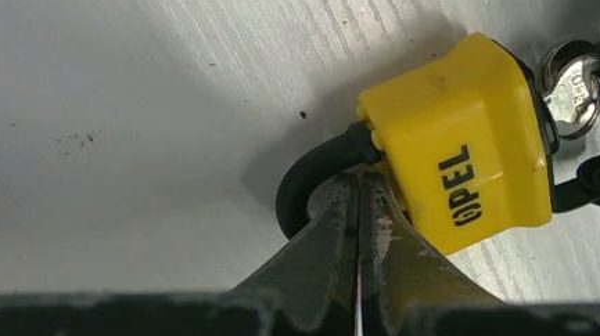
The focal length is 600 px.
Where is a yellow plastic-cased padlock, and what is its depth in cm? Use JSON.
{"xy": [463, 136], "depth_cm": 13.0}
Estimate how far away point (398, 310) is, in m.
0.071
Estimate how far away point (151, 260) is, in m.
0.145
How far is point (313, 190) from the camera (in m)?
0.142
